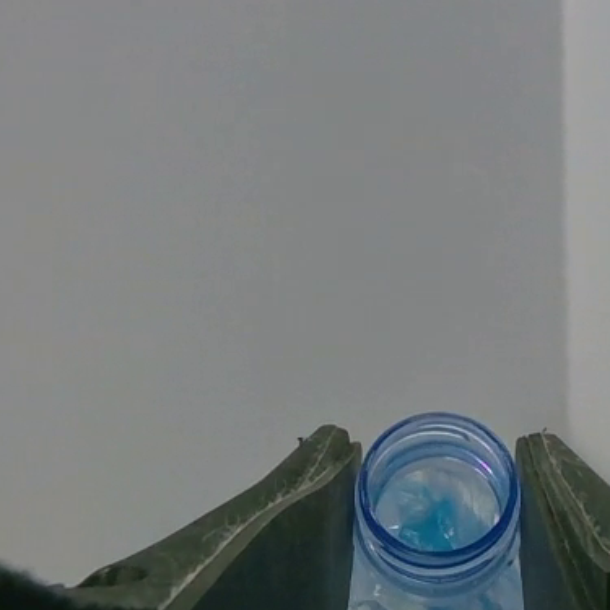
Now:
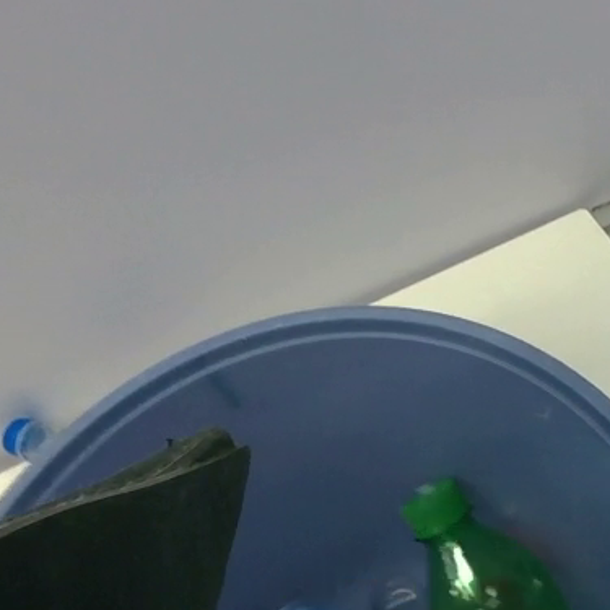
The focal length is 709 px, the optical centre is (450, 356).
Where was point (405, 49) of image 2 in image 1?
[395, 373]
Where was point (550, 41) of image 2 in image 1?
[491, 362]
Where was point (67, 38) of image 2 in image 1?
[184, 377]
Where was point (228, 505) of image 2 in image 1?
on the gripper
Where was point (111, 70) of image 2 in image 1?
[206, 395]
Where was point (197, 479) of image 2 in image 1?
on the gripper
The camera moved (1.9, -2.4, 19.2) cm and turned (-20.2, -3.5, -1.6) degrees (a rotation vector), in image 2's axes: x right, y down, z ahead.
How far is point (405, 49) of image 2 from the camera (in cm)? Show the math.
Match in image 1: (395, 373)
Lens distortion: small
Without the rotation = (395, 373) rotated by (20.2, 3.5, 1.6) degrees = (440, 114)
Disparity in y = 114 - 49 = 65 px
Pixels from centre = 114 - 356 = -242 px
Depth = (focal length · move down - pixels from centre · move ahead) / disparity = (709 · (-2.4) - (-242) · 19.2) / 65 = (-1701.6 - (-4646.4)) / 65 = 2944.8 / 65 = 45.3 cm
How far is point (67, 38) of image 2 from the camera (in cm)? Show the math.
Match in image 1: (184, 377)
Lens distortion: small
Without the rotation = (184, 377) rotated by (20.2, 3.5, 1.6) degrees = (223, 114)
Disparity in x = 223 - 67 = 156 px
Pixels from centre = 223 - 450 = -227 px
Depth = (focal length · move right - pixels from centre · move ahead) / disparity = (709 · 1.9 - (-227) · 19.2) / 156 = (1347.1 - (-4358.4)) / 156 = 5705.5 / 156 = 36.6 cm
